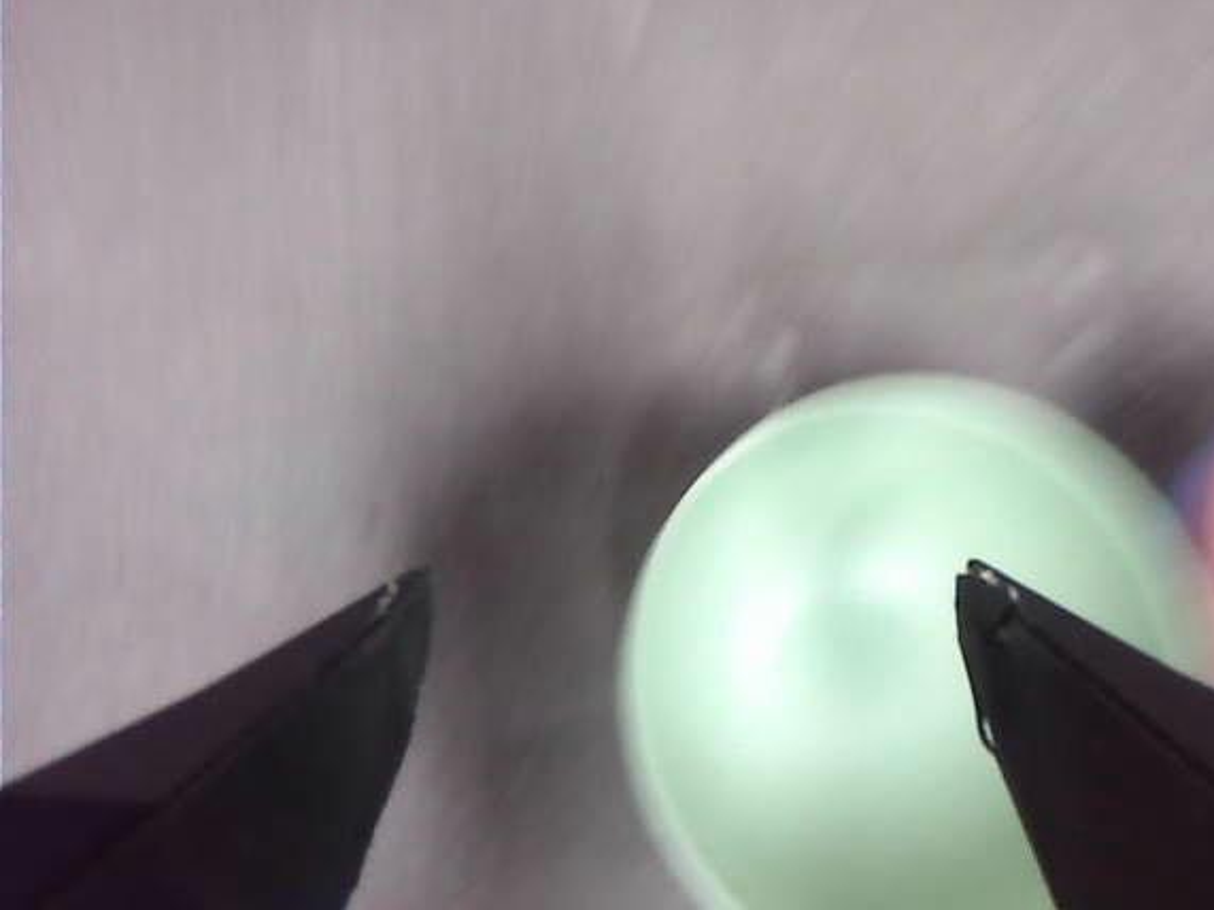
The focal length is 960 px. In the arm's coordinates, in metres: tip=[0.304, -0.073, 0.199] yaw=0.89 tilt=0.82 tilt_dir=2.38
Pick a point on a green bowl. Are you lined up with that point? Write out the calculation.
Green bowl: pixel (894, 634)
Where the gripper would land if lowered straight down: (658, 722)
Offset right in the image ~ 0.078 m
Offset up in the image ~ 0.034 m
Image right, in the arm's axes = (cos(yaw), sin(yaw)) = (cos(0.89), sin(0.89)) = (0.629, 0.777)
Image up, in the arm's axes = (-sin(yaw), cos(yaw)) = (-0.777, 0.629)
Move = offset right * image right + offset up * image up = 0.078 * (0.629, 0.777) + 0.034 * (-0.777, 0.629) = (0.023, 0.082) m
Goal = tip + move = (0.304, -0.073) + (0.023, 0.082) = (0.327, 0.009) m
Length of the move = sqrt(0.023**2 + 0.082**2) = 0.085 m
Lined up (within 0.02 m)? 0.085 >= 0.02, so no
